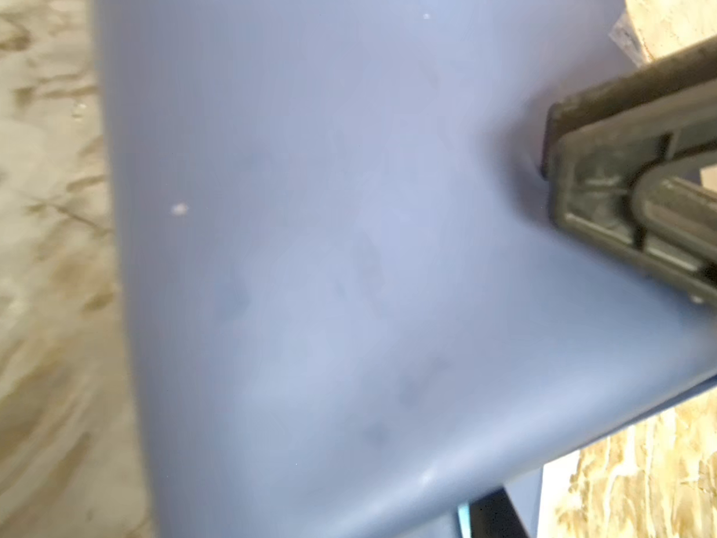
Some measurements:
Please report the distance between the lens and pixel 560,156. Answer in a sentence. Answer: It's 0.057 m away.
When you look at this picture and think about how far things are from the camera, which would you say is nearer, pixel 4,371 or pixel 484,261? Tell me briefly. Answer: Going with pixel 484,261.
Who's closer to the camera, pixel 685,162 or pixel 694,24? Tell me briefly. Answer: Pixel 685,162.
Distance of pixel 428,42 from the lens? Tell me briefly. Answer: Roughly 0.068 m from the viewpoint.
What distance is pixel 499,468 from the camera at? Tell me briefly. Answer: 0.057 m.
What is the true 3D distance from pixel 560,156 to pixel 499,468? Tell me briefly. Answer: roughly 0.046 m
